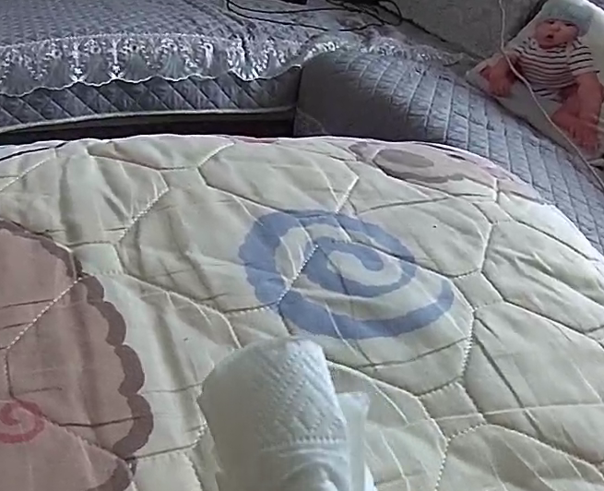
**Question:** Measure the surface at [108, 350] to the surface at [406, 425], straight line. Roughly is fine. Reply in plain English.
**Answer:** Roughly 14 cm in a straight line.

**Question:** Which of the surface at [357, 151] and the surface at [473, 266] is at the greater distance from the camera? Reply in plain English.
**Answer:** The farther one is the surface at [357, 151].

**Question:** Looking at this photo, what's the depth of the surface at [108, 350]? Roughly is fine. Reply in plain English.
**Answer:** 24 cm.

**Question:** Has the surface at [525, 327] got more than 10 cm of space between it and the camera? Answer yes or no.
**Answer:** Yes.

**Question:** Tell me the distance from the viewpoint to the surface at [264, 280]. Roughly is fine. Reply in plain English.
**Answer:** Somewhere near 30 cm.

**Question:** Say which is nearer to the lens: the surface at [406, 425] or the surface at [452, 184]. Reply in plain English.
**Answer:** The surface at [406, 425] is nearer the lens.

